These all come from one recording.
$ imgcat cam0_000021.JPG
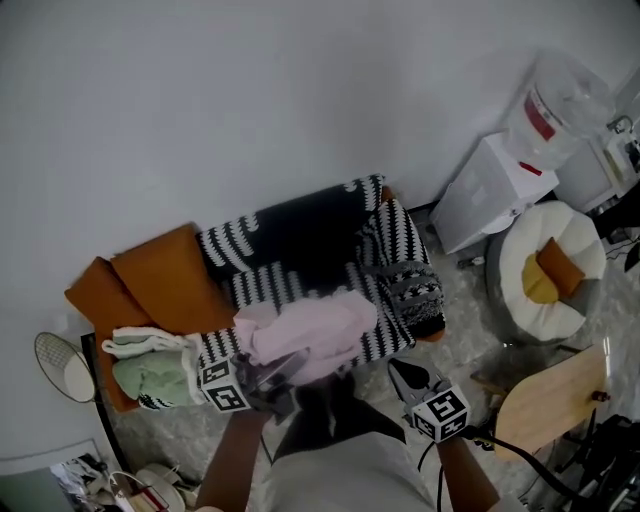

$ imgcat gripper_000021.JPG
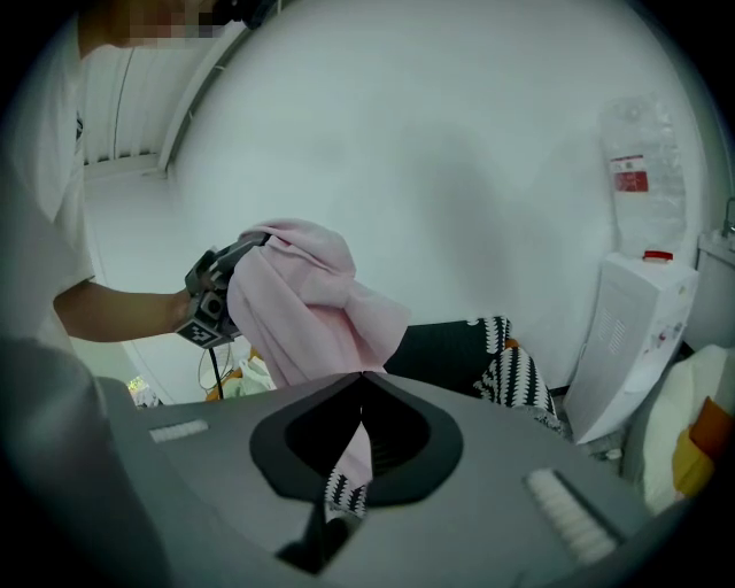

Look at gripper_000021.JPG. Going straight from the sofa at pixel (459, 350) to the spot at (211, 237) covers 2071 mm.
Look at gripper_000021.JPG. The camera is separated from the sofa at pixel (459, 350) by 725 mm.
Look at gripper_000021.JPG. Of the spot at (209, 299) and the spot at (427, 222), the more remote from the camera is the spot at (427, 222).
